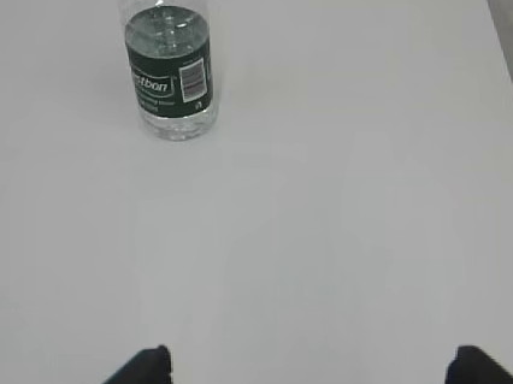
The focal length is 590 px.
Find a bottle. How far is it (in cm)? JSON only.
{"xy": [169, 63], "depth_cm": 40.7}
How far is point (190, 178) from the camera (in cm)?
44.6
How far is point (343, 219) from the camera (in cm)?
43.1
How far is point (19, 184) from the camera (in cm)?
43.0
